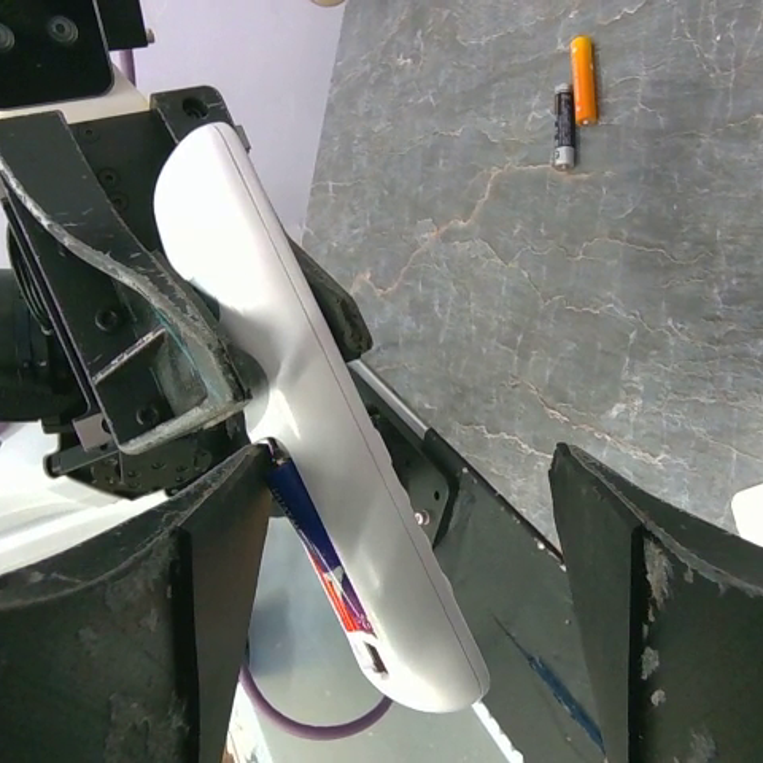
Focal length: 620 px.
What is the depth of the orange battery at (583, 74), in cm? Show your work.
True size ≈ 4.4 cm
Edge pixels: (581, 35), (586, 122)
Size in the image = √((586 - 581)² + (122 - 35)²) = 87 px
Depth = focal length · true size / size in the image = 620 · 4.4 / 87 = 31.4 cm
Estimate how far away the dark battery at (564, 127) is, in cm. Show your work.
True size ≈ 4.3 cm
Edge pixels: (564, 85), (564, 169)
Size in the image = 169 - 85 = 84 px
Depth = focal length · true size / size in the image = 620 · 4.3 / 84 = 31.7 cm
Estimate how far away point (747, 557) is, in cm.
8.1
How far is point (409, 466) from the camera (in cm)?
43.1
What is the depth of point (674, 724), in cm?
8.0
